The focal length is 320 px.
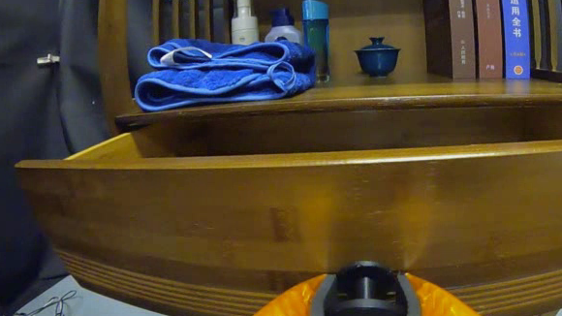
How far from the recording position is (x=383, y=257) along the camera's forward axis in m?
0.14

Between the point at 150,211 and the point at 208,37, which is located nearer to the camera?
the point at 150,211

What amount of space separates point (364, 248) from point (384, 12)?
0.52m

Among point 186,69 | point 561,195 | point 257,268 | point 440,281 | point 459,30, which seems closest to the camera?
point 561,195

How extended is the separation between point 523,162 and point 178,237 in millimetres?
176

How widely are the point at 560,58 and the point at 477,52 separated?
4.92 inches

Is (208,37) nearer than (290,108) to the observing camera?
No

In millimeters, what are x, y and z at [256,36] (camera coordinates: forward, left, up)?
(472, 49, 217)

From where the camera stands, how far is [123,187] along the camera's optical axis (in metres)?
0.17

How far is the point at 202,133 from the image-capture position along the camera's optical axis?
43.4cm

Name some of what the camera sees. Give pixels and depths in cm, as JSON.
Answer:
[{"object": "small blue lidded cup", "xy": [376, 59], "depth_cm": 43.4}, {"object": "teal bottle", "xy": [317, 33], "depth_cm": 42.5}, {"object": "folded blue towel", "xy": [222, 74], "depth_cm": 29.5}, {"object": "wooden drawer", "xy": [371, 214], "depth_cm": 13.2}]

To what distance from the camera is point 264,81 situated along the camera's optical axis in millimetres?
290

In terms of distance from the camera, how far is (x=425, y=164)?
119mm

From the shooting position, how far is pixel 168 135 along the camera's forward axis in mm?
374

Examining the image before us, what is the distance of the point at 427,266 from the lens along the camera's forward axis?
13.2cm

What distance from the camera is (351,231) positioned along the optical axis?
0.448 ft

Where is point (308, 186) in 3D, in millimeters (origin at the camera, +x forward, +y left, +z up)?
(135, -12, -14)
